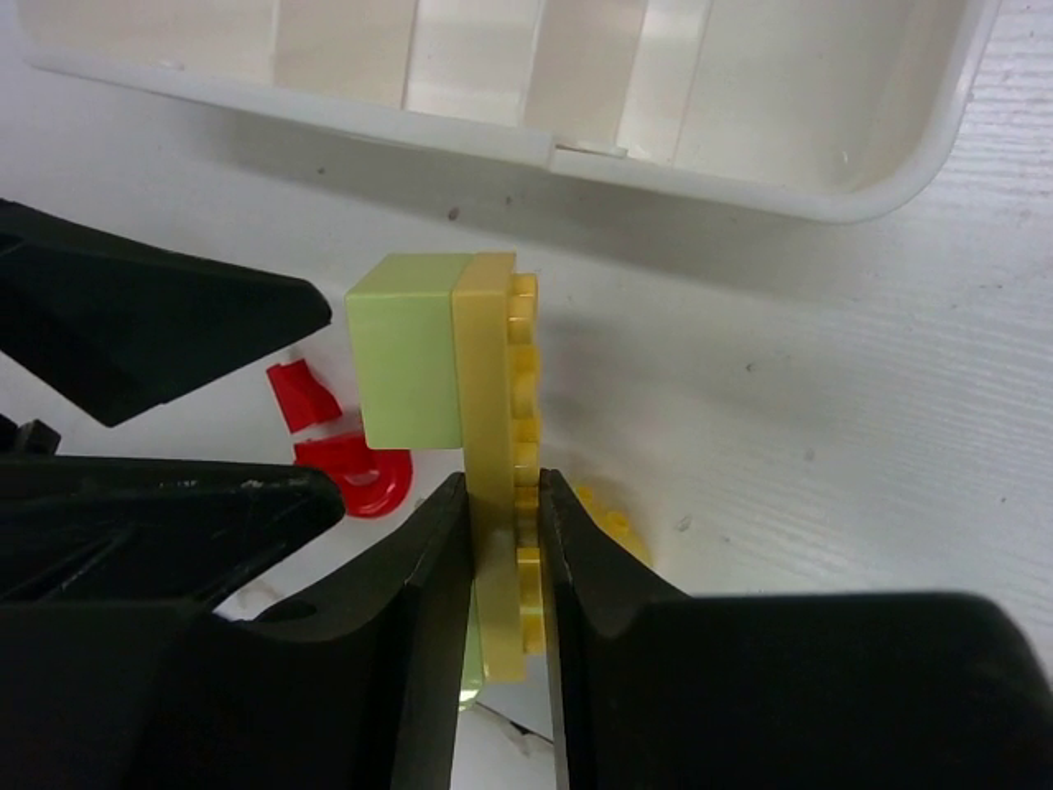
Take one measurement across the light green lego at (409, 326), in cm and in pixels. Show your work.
Actual size ≈ 3.9 cm
Edge pixels: (409, 255), (409, 448)
Size in pixels = 448 - 255 = 193 px
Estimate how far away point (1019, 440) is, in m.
0.179
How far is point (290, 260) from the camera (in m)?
0.293
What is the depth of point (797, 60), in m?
0.186
